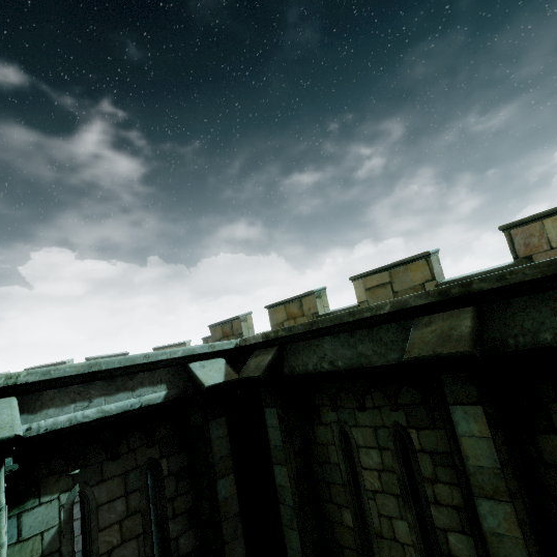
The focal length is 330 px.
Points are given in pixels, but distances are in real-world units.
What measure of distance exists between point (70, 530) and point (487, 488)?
519cm

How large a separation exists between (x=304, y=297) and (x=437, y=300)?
6813 mm

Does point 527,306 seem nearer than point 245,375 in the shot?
Yes

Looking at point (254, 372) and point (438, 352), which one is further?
point (254, 372)

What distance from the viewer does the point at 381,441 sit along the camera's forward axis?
15.6ft

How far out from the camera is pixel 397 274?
8306mm

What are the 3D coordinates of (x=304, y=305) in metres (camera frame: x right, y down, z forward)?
(0.86, 0.89, 10.58)

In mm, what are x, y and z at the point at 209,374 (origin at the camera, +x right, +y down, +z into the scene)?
(-1178, 1661, 5777)

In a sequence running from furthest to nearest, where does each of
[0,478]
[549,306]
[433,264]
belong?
[433,264]
[0,478]
[549,306]

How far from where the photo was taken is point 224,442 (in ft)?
19.0

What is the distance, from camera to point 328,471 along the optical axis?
547cm

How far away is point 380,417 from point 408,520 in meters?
1.31

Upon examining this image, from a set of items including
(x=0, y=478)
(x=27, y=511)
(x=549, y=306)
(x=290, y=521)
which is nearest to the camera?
(x=549, y=306)

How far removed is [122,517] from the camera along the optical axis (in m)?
4.96

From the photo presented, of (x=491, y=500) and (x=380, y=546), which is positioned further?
(x=380, y=546)

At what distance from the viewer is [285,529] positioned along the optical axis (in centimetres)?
554

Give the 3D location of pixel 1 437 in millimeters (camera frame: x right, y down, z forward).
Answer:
(-3014, 1739, 3725)

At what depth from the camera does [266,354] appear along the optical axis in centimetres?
593

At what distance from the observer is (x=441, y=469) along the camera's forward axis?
416cm

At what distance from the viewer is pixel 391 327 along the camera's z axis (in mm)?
4434

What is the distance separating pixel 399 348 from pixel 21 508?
5191mm

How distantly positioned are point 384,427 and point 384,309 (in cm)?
178

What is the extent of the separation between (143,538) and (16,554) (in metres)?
1.56
